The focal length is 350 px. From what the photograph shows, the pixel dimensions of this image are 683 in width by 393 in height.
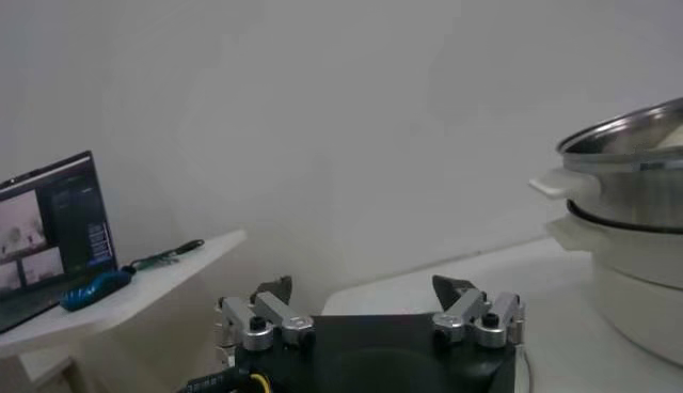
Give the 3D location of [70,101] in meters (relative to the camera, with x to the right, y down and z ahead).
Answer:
(-0.663, -0.233, 0.846)

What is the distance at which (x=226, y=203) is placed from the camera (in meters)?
0.838

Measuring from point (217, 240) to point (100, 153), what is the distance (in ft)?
1.401

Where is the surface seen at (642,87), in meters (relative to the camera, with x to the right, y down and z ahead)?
(0.552, -0.204, 0.640)

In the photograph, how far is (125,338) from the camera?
3.220 ft

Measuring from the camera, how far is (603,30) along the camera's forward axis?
2.075ft

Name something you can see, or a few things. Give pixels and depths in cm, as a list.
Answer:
- laptop [48,231]: 74.0 cm

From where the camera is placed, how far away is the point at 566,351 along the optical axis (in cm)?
41.6

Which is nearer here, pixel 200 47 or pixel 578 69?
pixel 578 69

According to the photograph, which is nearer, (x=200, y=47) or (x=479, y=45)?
(x=479, y=45)

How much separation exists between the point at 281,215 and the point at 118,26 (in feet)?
1.842

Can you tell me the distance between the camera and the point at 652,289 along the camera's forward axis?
33.7cm

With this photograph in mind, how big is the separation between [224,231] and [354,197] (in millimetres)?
333

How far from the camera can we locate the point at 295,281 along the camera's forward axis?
856 mm

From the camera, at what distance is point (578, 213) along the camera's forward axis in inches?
15.84

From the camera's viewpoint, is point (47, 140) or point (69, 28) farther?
point (47, 140)

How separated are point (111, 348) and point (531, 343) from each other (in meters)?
1.092

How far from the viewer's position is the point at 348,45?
0.715m
